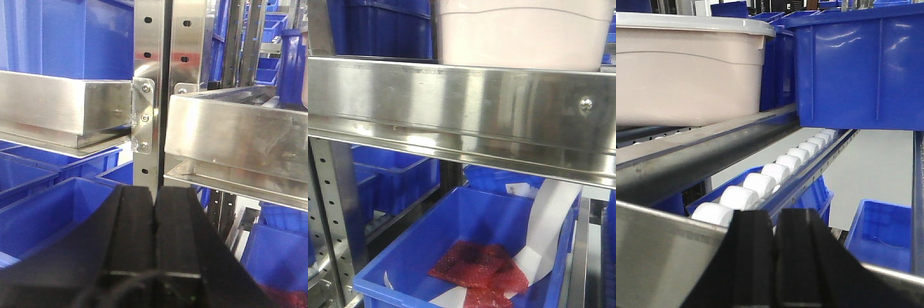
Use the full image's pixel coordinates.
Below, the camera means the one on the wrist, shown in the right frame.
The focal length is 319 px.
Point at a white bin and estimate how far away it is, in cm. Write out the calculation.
Location: (662, 73)
Endpoints: (670, 15), (670, 125)
Span in pixels = 125 − 15 = 110 px
True span ≈ 15.5 cm
Depth = focal length × true span ÷ span in pixels = 319 × 15.5 ÷ 110 = 45.0 cm
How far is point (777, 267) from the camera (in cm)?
8.4
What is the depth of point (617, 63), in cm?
43.9
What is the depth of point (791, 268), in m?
0.082
